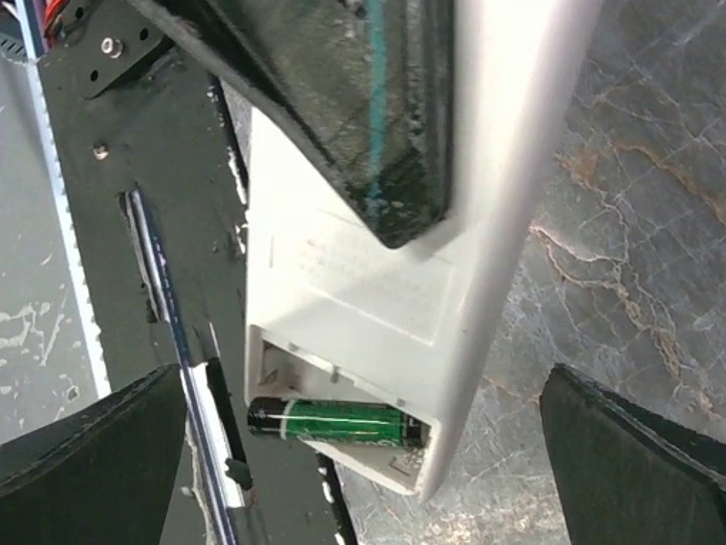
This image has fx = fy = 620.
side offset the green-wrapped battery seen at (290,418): 1.7cm left.
